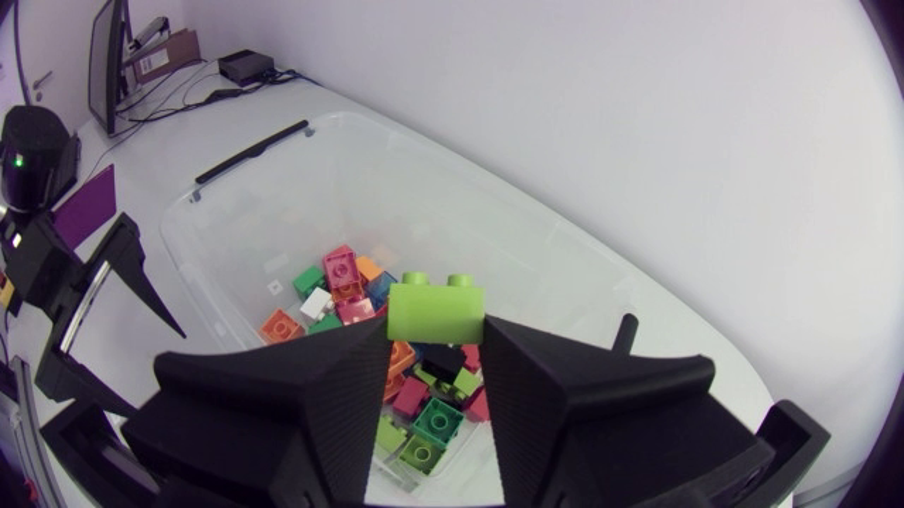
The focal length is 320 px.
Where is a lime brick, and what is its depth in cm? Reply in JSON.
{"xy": [437, 306], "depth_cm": 10.3}
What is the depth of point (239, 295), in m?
0.26
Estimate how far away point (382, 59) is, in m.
0.56
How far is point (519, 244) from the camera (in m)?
0.21
